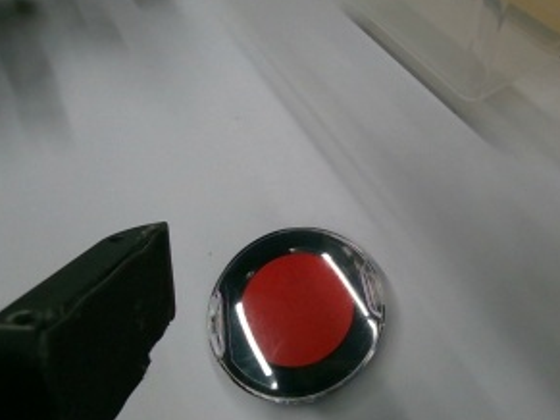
Measured across, the round red disc at pixel 299,307 comes to 3.5 cm.
